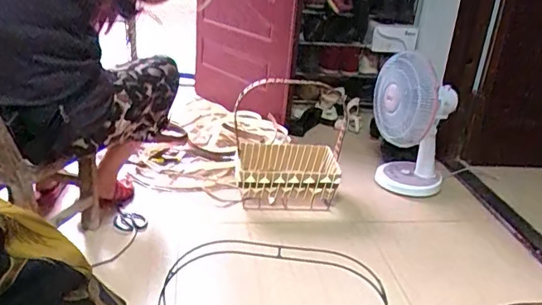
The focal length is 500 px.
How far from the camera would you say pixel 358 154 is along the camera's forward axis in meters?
2.19

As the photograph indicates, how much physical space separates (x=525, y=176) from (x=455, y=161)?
13.53 inches

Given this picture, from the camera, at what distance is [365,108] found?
2315mm

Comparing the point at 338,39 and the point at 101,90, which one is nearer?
the point at 101,90

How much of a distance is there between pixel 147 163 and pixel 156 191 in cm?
15.2

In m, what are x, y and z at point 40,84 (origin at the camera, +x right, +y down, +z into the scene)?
(-0.512, -0.152, 1.116)

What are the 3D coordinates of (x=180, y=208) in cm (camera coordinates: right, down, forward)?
(-31.2, 19.2, 173.0)

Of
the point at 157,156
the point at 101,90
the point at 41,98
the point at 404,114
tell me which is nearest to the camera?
the point at 41,98

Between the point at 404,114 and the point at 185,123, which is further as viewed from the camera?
the point at 185,123

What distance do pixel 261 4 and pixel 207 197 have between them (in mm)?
895

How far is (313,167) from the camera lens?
1821 millimetres

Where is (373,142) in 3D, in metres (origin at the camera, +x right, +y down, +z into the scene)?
(0.462, -0.043, 2.272)

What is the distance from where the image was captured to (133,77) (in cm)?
145.8

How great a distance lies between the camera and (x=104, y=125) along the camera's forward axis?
1276 millimetres

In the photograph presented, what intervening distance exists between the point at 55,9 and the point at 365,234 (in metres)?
1.12

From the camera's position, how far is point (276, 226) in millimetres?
1642

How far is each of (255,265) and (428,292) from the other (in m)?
0.62

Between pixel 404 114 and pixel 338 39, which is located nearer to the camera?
pixel 404 114

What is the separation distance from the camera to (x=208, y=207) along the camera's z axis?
1.70m

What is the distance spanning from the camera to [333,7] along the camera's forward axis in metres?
2.33

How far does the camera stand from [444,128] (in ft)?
6.26

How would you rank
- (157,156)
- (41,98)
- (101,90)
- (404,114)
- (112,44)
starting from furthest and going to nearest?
(157,156) > (404,114) > (112,44) > (101,90) > (41,98)

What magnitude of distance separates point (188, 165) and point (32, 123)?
0.77 metres
